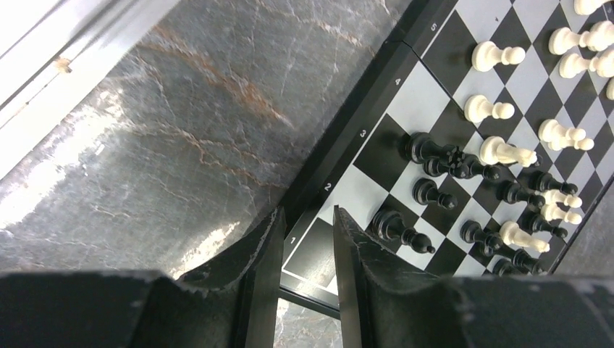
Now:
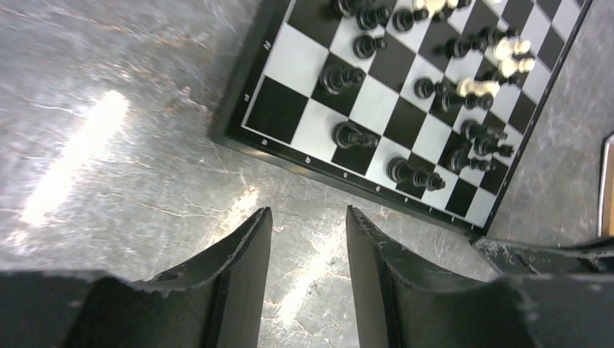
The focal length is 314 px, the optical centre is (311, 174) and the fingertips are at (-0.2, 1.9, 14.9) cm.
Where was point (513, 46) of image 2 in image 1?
[563, 198]
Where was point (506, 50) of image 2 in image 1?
[554, 199]
